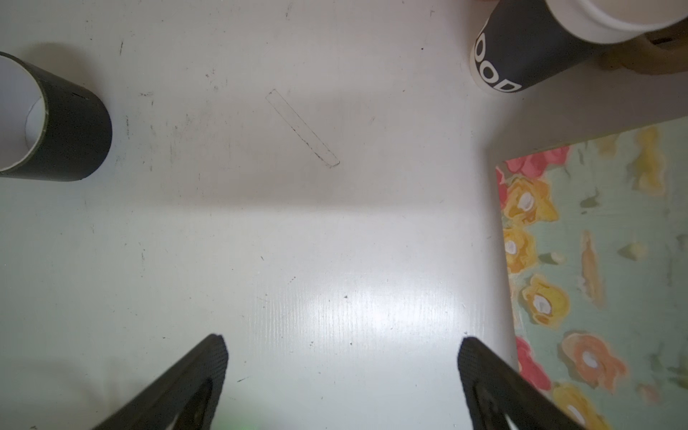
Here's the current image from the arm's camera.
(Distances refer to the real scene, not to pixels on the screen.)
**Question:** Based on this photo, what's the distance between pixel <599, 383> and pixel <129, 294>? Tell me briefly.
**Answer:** As the crow flies, pixel <599, 383> to pixel <129, 294> is 0.389 m.

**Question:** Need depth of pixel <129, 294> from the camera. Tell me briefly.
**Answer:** The depth of pixel <129, 294> is 0.234 m.

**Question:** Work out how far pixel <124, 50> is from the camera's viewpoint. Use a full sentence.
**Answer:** The estimated depth of pixel <124, 50> from the camera is 0.224 m.

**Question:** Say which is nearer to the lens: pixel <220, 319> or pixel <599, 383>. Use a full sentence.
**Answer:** Of pixel <220, 319> and pixel <599, 383>, the camera is closer to pixel <599, 383>.

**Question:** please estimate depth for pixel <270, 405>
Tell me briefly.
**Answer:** Pixel <270, 405> has a depth from the camera of 0.241 m.

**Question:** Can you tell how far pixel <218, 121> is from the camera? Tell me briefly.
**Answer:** The distance between the lens and pixel <218, 121> is 0.228 m.

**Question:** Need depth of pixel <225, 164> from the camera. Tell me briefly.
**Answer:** The z-distance from the camera to pixel <225, 164> is 0.230 m.

